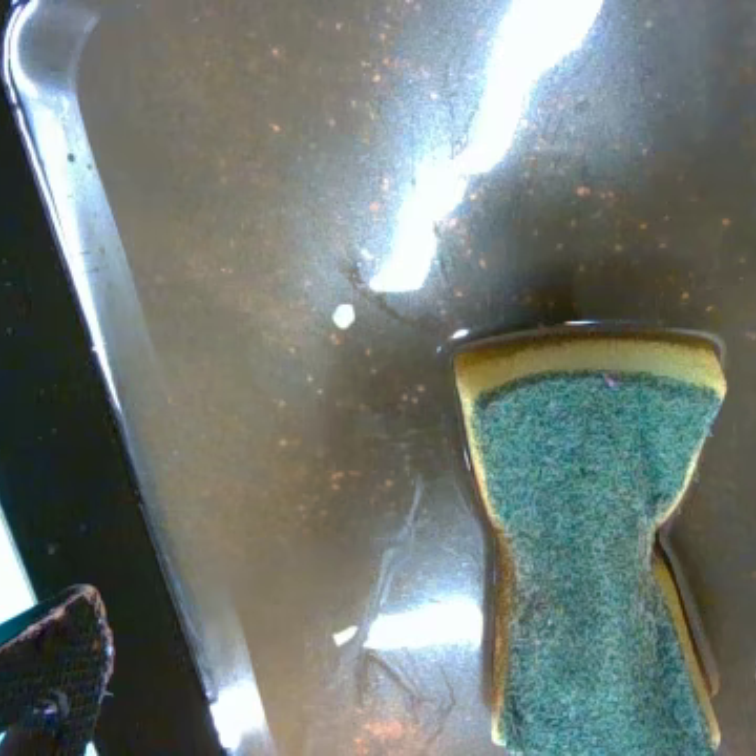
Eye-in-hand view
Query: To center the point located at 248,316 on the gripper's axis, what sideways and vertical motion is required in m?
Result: Left 0.044 m / up 0.016 m.
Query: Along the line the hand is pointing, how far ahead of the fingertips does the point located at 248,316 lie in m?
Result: 0.083 m.
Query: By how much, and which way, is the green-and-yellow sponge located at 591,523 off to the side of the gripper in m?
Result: Right 0.035 m.
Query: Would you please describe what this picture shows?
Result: The picture shows a green-and-yellow scrubbing sponge with a narrowed middle lying on a wet, shiny, brownish-grey surface with a raised metallic-looking rim, beside a black area and part of a dark gripper at the lower left.
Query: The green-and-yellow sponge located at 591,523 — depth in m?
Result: 0.148 m.
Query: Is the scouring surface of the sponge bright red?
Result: No, the scouring surface of the sponge is green.
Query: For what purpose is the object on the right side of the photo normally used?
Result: It is normally used for scrubbing and cleaning dishes or surfaces.
